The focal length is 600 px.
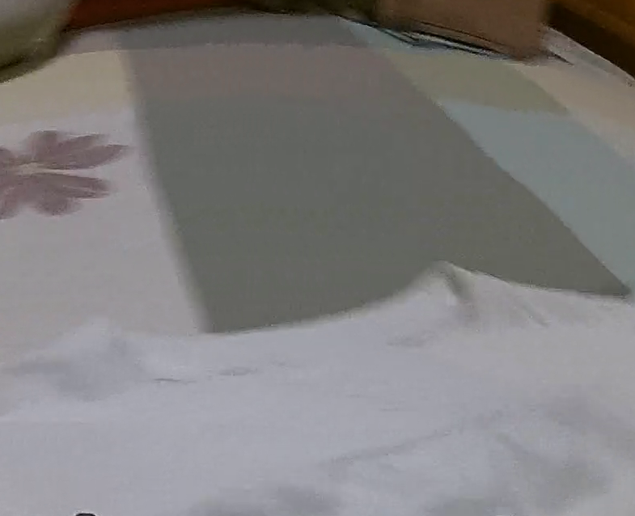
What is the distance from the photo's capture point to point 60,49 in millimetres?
469

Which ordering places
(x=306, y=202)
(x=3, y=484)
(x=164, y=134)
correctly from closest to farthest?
(x=3, y=484) → (x=306, y=202) → (x=164, y=134)

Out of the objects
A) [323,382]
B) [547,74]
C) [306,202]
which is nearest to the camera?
[323,382]

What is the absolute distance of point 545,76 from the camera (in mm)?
615

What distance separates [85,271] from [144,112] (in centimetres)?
16.5

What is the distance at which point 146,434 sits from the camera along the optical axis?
0.585 ft

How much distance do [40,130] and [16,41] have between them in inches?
4.96

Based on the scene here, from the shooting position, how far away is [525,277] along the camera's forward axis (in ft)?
0.97

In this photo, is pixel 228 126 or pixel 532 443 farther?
pixel 228 126

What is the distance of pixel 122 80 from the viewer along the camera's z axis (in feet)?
1.39

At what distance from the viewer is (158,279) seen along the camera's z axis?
0.26 metres

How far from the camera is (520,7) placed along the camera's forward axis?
2.140 ft

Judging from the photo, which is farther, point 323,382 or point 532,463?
point 323,382

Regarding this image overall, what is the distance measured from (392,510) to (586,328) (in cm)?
14.0

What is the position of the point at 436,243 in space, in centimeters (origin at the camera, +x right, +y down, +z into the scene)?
(6.1, -0.9, 30.8)

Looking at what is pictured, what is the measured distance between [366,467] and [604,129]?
468mm

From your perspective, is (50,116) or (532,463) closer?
(532,463)

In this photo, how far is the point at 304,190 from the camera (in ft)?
1.08

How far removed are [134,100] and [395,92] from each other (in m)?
0.20

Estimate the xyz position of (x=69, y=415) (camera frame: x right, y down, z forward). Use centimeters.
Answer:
(-8.2, 4.9, 18.1)

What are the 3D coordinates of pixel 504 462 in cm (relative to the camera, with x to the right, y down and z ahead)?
(6.2, 6.4, 18.1)

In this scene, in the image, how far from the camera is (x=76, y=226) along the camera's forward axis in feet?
0.92

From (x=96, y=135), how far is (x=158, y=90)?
0.08 metres
